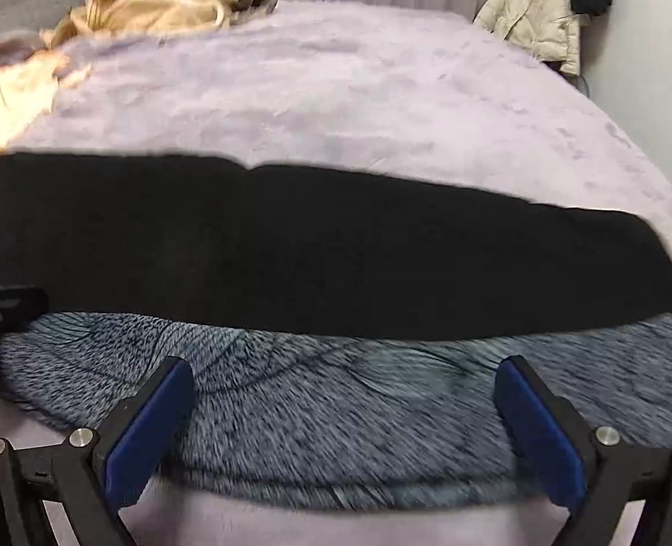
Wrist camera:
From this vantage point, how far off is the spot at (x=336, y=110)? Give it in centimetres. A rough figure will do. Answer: About 31cm
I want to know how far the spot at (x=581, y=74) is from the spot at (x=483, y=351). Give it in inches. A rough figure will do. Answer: About 77in
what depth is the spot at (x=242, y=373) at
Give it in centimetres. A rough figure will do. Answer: About 11cm
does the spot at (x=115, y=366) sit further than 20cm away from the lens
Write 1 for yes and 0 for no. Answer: 0
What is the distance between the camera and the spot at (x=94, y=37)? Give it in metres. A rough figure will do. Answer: About 0.58m
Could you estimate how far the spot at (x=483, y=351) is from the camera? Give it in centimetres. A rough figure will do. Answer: About 12cm
